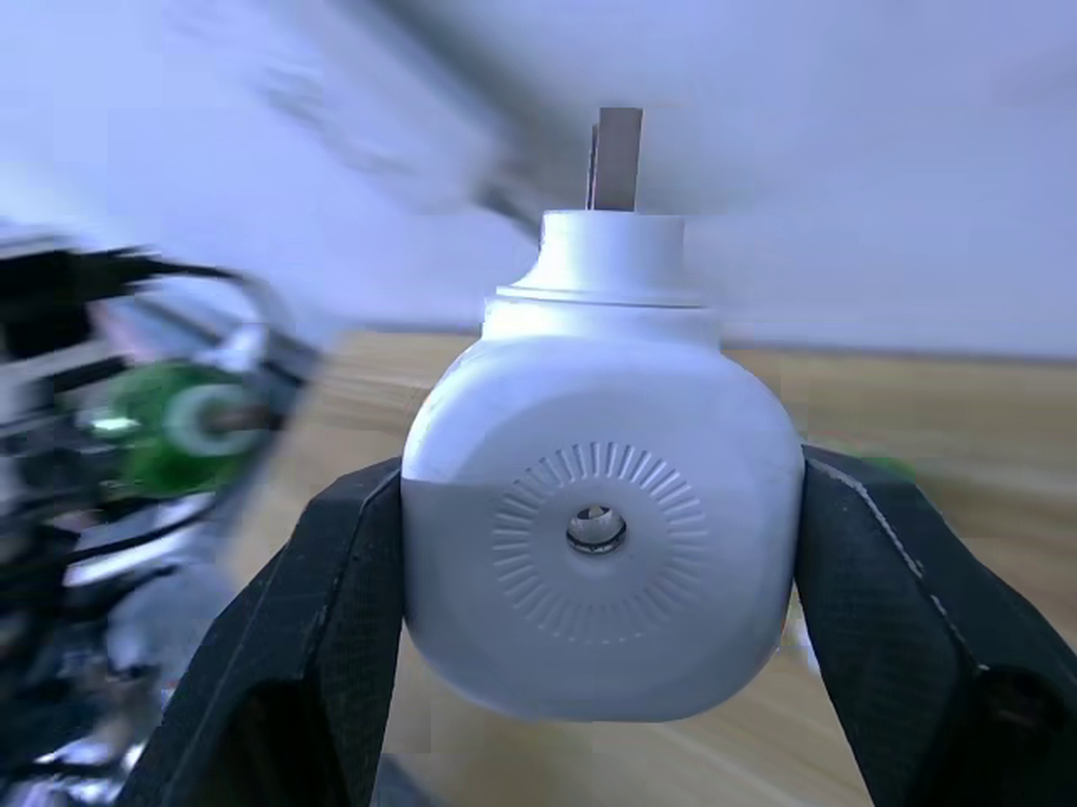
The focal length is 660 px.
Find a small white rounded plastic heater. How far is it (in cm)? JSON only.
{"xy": [603, 471], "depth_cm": 8.5}
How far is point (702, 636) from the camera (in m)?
0.089
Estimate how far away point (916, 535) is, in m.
0.067
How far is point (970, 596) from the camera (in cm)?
6.1
